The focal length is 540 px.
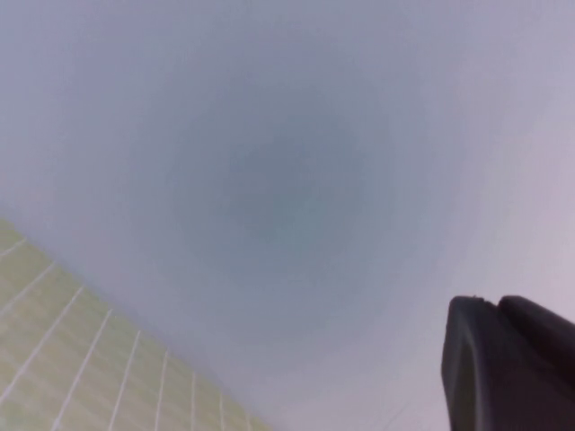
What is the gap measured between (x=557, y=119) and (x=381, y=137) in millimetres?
182

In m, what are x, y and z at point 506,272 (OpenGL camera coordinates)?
(0.269, -0.060, -0.661)

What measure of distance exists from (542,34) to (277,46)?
0.251 metres

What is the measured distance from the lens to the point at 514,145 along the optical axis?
59.0cm

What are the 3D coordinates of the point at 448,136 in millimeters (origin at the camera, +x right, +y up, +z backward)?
(177, 94, -584)

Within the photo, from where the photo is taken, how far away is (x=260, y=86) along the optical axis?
1.829 ft

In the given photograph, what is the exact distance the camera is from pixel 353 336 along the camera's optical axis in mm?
733

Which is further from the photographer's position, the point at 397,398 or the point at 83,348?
the point at 397,398

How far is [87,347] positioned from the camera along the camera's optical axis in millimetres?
571

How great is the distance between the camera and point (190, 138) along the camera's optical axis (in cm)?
59.1

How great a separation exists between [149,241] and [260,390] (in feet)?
0.869

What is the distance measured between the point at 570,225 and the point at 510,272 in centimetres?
8.5

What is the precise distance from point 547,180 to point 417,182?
0.468 ft

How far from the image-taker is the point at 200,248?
0.658 meters

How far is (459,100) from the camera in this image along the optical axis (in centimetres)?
56.4

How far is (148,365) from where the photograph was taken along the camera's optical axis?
2.080 ft

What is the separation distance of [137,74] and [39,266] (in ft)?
0.816

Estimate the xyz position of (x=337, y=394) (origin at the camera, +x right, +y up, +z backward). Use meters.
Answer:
(0.077, -0.247, -0.782)

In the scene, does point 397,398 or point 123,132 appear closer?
point 123,132

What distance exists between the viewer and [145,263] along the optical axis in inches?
26.17

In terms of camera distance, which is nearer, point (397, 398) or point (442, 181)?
point (442, 181)
